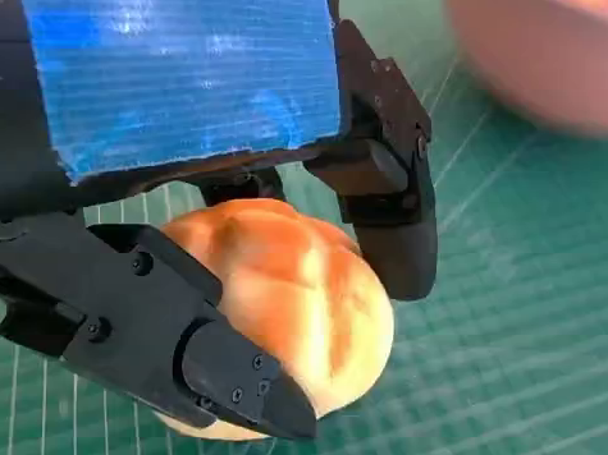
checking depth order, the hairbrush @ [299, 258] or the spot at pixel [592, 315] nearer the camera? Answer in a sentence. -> No hairbrush in view, so I can't say.
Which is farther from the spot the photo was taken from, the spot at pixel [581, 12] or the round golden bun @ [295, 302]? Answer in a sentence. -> Of the spot at pixel [581, 12] and the round golden bun @ [295, 302], the one sitting further away is the spot at pixel [581, 12].
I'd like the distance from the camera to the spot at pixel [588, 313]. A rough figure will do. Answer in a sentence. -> The z-distance from the camera to the spot at pixel [588, 313] is 8in.
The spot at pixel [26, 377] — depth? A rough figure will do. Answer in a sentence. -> The distance between the camera and the spot at pixel [26, 377] comes out to 7in.
